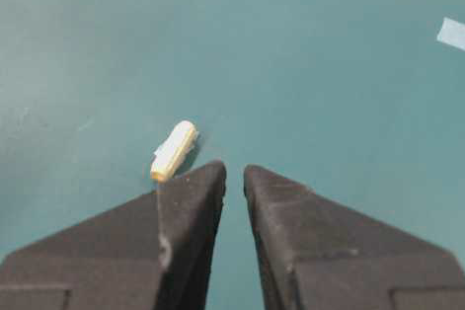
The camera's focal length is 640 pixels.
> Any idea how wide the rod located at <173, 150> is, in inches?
0.5 in
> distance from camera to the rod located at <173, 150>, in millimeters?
234 mm
